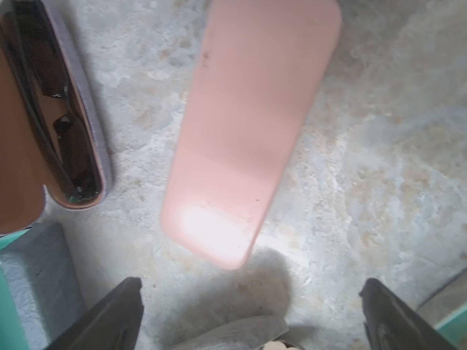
The distance separating the lid at x=1, y=171 from the fingertips is 8 inches.
